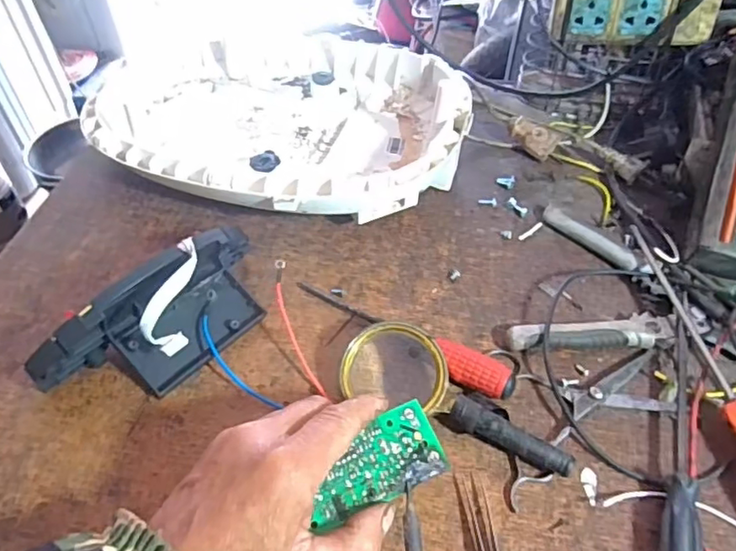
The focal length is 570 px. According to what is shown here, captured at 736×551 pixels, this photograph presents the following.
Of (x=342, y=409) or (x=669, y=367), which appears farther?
(x=669, y=367)

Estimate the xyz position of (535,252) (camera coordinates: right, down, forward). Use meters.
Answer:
(0.137, -0.019, 0.477)

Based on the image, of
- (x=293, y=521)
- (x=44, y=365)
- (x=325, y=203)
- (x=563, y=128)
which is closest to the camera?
(x=293, y=521)

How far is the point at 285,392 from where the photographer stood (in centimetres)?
38.0

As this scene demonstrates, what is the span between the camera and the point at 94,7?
2103 mm

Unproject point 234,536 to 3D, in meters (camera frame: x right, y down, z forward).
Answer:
(-0.059, 0.116, 0.254)

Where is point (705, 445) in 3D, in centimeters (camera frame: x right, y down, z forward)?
(21.1, 10.6, 36.7)

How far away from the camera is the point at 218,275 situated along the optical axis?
1.354 ft

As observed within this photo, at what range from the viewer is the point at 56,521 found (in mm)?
319

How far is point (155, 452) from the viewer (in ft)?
1.144

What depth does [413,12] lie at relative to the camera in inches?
83.89

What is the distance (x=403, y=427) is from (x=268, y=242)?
0.700ft

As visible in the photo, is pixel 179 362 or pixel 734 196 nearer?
pixel 179 362

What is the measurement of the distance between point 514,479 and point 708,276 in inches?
9.42

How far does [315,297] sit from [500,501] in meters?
0.191

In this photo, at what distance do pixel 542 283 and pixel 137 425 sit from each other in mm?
310

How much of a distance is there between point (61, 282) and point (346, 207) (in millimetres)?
229

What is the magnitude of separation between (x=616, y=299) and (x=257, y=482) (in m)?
0.311

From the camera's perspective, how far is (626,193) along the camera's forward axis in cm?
52.1

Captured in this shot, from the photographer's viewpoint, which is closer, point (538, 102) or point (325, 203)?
point (325, 203)

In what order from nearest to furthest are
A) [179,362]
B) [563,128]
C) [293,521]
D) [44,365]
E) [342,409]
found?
[293,521] → [342,409] → [44,365] → [179,362] → [563,128]

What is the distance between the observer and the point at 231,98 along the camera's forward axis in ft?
1.976

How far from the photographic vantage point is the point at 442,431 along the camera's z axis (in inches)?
14.31
